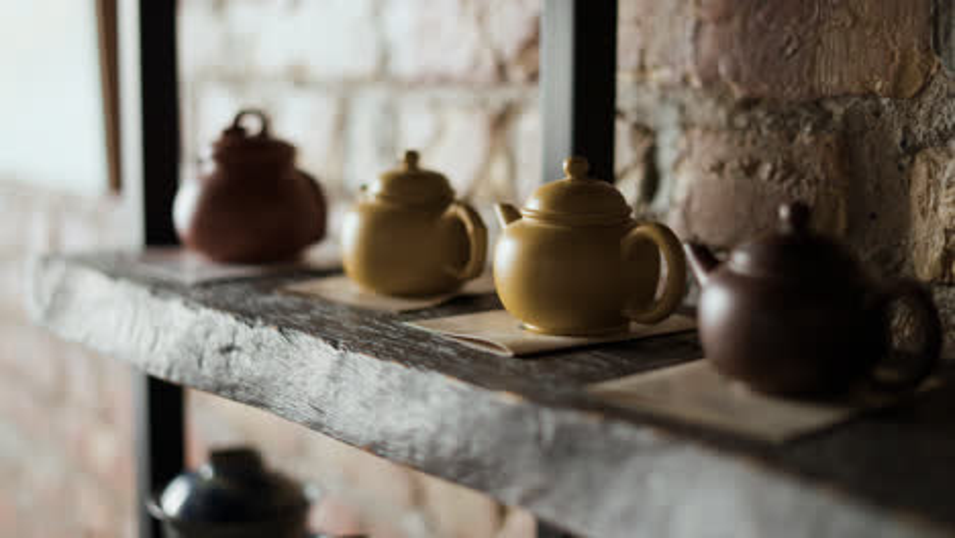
<question>What's the biggest dimension of the teapot handle at pixel 927,343?</question>
<answer>approx. 6.1cm</answer>
<question>What's the straight distance from the teapot handle at pixel 927,343 over to the yellow ceramic teapot at pixel 584,259?</question>
<answer>approx. 21.7cm</answer>
<question>For my lab report, what is the width of the yellow ceramic teapot at pixel 584,259?</question>
<answer>approx. 12.0cm</answer>
<question>The teapot at pixel 807,314, length end to end?</question>
<answer>approx. 14.0cm</answer>
<question>How wide do my fingers need to spread to hold the teapot handle at pixel 927,343?</question>
<answer>approx. 3.3cm</answer>
<question>What is the distance between the camera and the teapot handle at pixel 927,343?</question>
<answer>approx. 88.3cm</answer>
